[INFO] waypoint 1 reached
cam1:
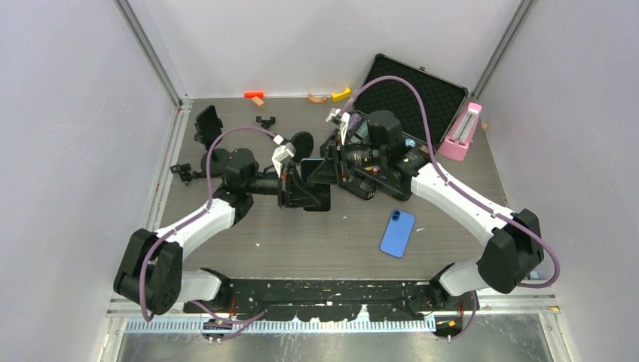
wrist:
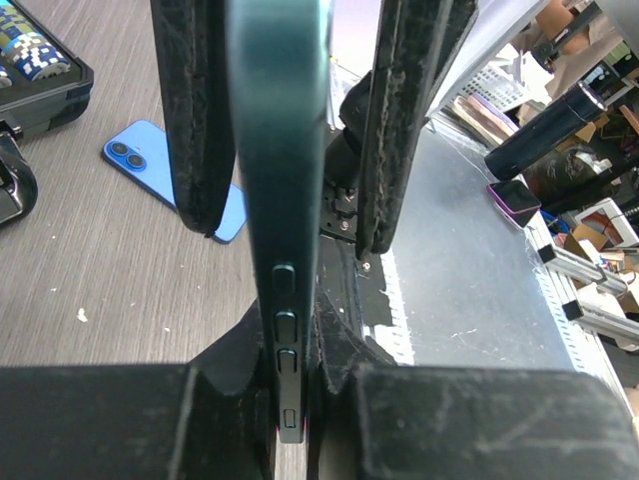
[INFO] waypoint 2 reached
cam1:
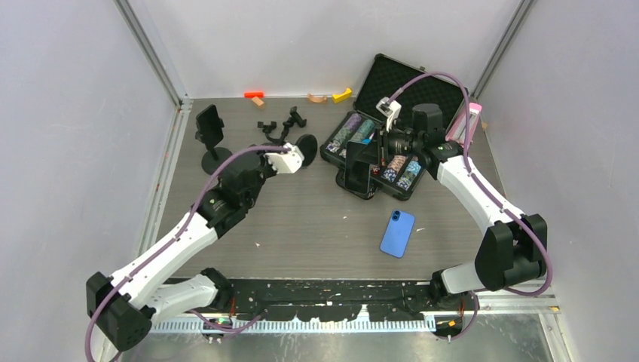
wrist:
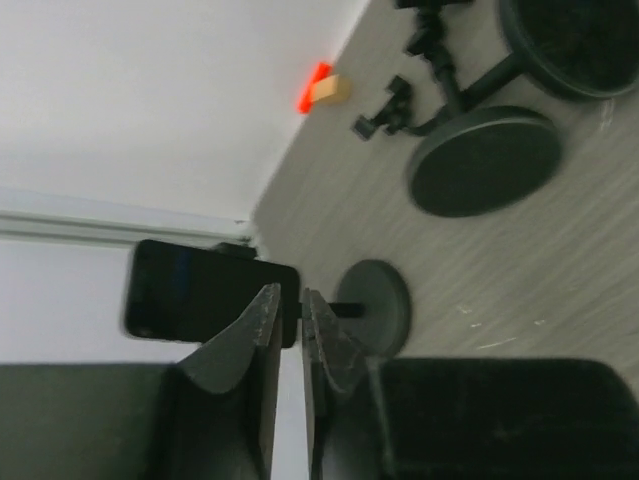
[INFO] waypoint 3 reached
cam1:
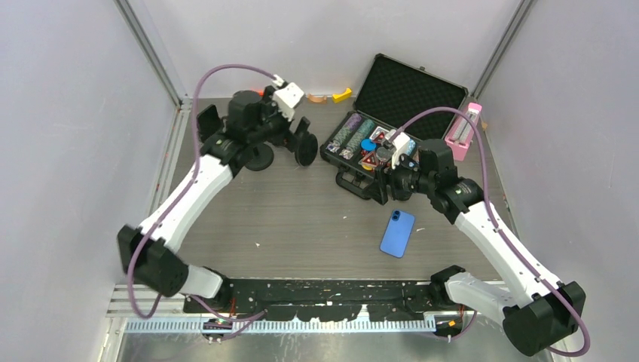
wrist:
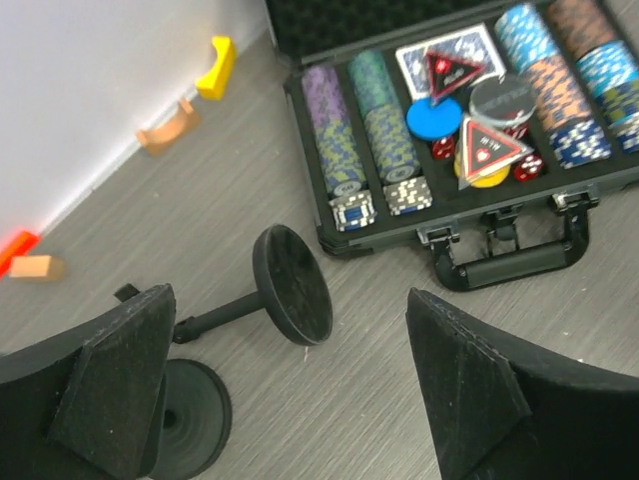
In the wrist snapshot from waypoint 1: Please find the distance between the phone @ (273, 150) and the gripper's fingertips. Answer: 10.3 centimetres
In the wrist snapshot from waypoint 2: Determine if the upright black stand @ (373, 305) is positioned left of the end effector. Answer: No
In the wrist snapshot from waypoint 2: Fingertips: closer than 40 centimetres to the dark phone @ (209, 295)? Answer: Yes
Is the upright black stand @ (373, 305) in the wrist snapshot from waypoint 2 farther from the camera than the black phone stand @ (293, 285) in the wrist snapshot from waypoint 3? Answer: Yes
